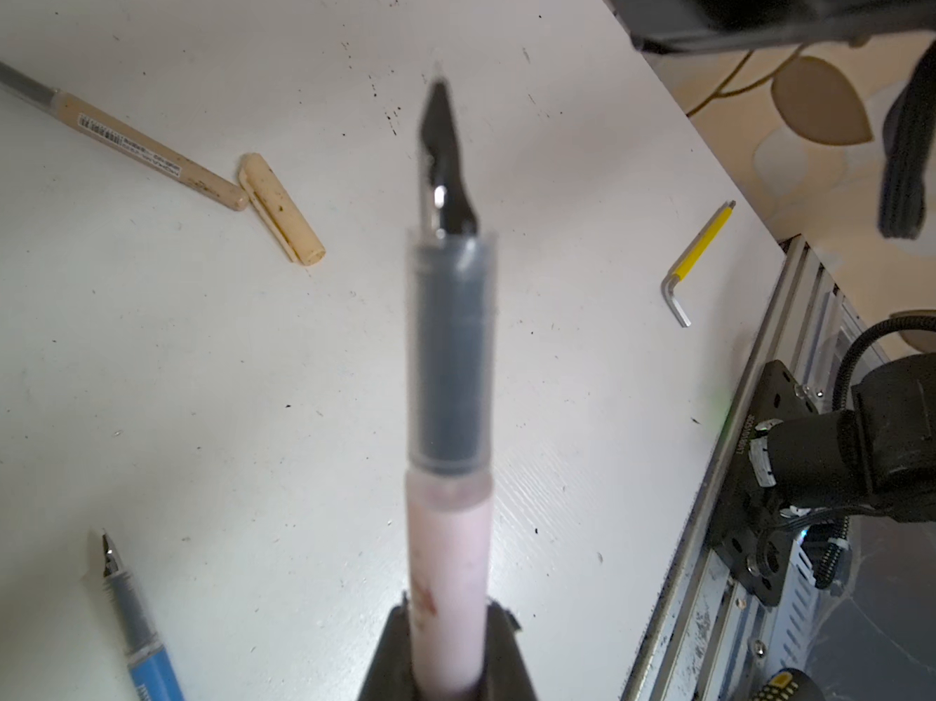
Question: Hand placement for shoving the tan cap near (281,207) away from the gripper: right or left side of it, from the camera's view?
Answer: right

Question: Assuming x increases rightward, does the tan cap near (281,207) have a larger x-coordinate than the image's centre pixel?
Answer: no

